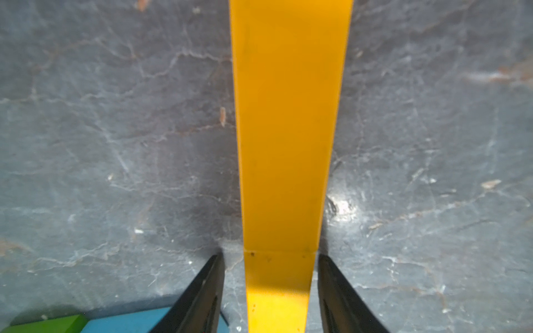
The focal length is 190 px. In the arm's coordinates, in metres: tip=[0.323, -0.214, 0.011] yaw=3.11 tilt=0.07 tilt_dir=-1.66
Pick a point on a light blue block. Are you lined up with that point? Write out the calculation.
Light blue block: at (139, 322)
Where the gripper would land: (269, 266)
Error right in the picture ≈ -0.075 m
Error up in the picture ≈ -0.038 m
Picture right, in the arm's axes = (cos(yaw), sin(yaw)) = (cos(3.11), sin(3.11)) = (-1.000, 0.032)
Picture up, in the arm's axes = (-sin(yaw), cos(yaw)) = (-0.032, -1.000)
Move = error right × picture right + error up × picture up = -0.075 × (-1.000, 0.032) + (-0.038) × (-0.032, -1.000) = (0.076, 0.036) m
Target = tip + move = (0.323, -0.214) + (0.076, 0.036) = (0.399, -0.178) m
Length of the move = √(0.076² + 0.036²) = 0.084 m
Lined up (within 0.02 m)? 0.084 ≥ 0.02, so no
